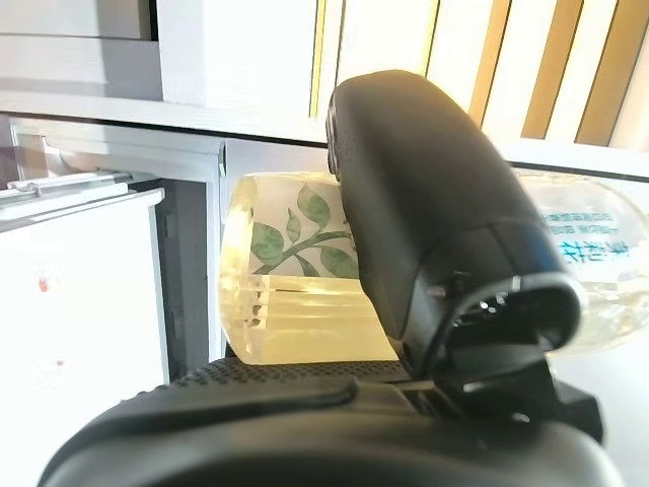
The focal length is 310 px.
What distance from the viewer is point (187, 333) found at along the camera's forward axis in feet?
1.624

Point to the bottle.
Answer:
(295, 305)
